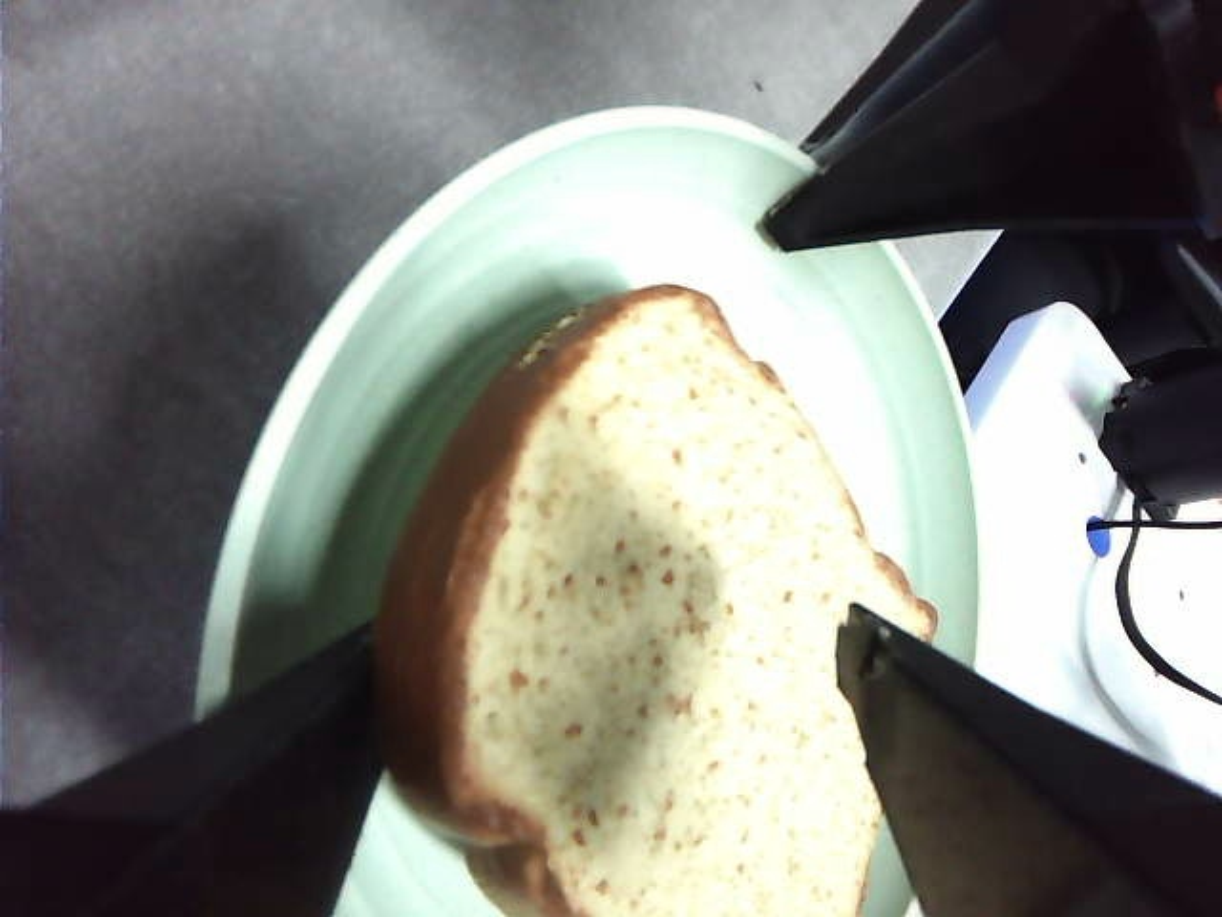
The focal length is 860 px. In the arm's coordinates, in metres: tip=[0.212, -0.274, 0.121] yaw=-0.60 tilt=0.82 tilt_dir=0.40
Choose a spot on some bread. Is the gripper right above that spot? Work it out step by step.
Bread: at (634, 558)
Going straight down, the gripper lands at: (624, 635)
Gap right in the picture ≈ -0.001 m
Gap up in the picture ≈ 0.012 m
Picture right, in the arm's axes = (cos(yaw), sin(yaw)) = (cos(-0.60), sin(-0.60)) = (0.825, -0.565)
Picture up, in the arm's axes = (-sin(yaw), cos(yaw)) = (0.565, 0.825)
Move = gap right × picture right + gap up × picture up = -0.001 × (0.825, -0.565) + 0.012 × (0.565, 0.825) = (0.006, 0.010) m
Target = tip + move = (0.212, -0.274) + (0.006, 0.010) = (0.218, -0.264) m
Distance to move = √(0.006² + 0.010²) = 0.012 m
Lined up (within 0.02 m)? 0.012 < 0.02, so yes
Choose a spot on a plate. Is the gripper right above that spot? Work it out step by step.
Plate: at (621, 199)
Going straight down, the gripper lands at: (624, 635)
Gap right in the picture ≈ 0.003 m
Gap up in the picture ≈ 0.082 m
Picture right, in the arm's axes = (cos(yaw), sin(yaw)) = (cos(-0.60), sin(-0.60)) = (0.825, -0.565)
Picture up, in the arm's axes = (-sin(yaw), cos(yaw)) = (0.565, 0.825)
Move = gap right × picture right + gap up × picture up = 0.003 × (0.825, -0.565) + 0.082 × (0.565, 0.825) = (0.049, 0.066) m
Target = tip + move = (0.212, -0.274) + (0.049, 0.066) = (0.261, -0.208) m
Distance to move = √(0.049² + 0.066²) = 0.082 m
Lined up (within 0.02 m)? 0.082 ≥ 0.02, so no
